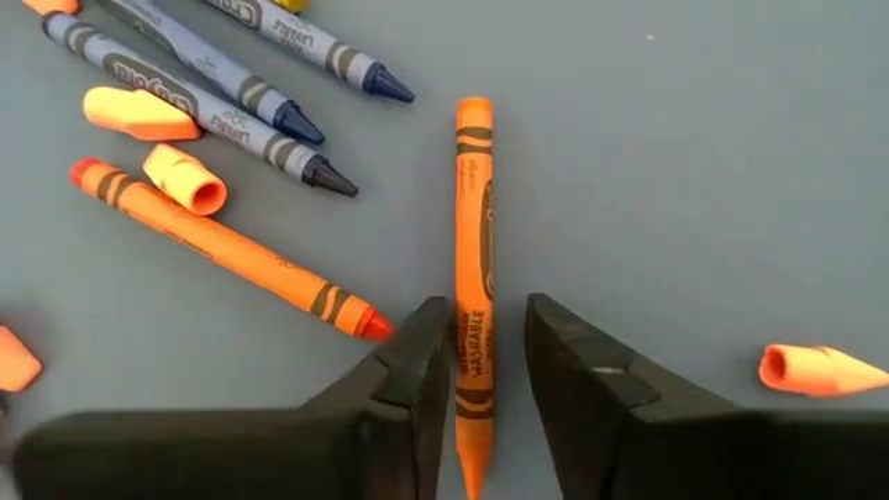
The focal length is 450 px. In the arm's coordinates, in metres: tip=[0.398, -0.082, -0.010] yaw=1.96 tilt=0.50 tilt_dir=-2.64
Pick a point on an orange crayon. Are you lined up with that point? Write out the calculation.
Orange crayon: at (474, 264)
Spot straight below the gripper: (486, 324)
Error right in the image ≈ -0.003 m
Error up in the image ≈ 0.013 m
Image right, in the arm's axes = (cos(yaw), sin(yaw)) = (cos(1.96), sin(1.96)) = (-0.379, 0.925)
Image up, in the arm's axes = (-sin(yaw), cos(yaw)) = (-0.925, -0.379)
Move = error right × image right + error up × image up = -0.003 × (-0.379, 0.925) + 0.013 × (-0.925, -0.379) = (-0.011, -0.008) m
Goal = tip + move = (0.398, -0.082) + (-0.011, -0.008) = (0.387, -0.090) m
Distance to move = √((-0.011)² + (-0.008)²) = 0.014 m
Lined up (within 0.02 m)? 0.014 < 0.02, so yes
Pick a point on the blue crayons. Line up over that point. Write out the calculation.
Blue crayons: at (238, 88)
Spot straight below the gripper: (486, 324)
Error right in the image ≈ -0.061 m
Error up in the image ≈ 0.057 m
Image right, in the arm's axes = (cos(yaw), sin(yaw)) = (cos(1.96), sin(1.96)) = (-0.379, 0.925)
Image up, in the arm's axes = (-sin(yaw), cos(yaw)) = (-0.925, -0.379)
Move = error right × image right + error up × image up = -0.061 × (-0.379, 0.925) + 0.057 × (-0.925, -0.379) = (-0.030, -0.078) m
Goal = tip + move = (0.398, -0.082) + (-0.030, -0.078) = (0.368, -0.160) m
Distance to move = √((-0.030)² + (-0.078)²) = 0.084 m
Lined up before moving (within 0.02 m)? 0.084 ≥ 0.02, so no
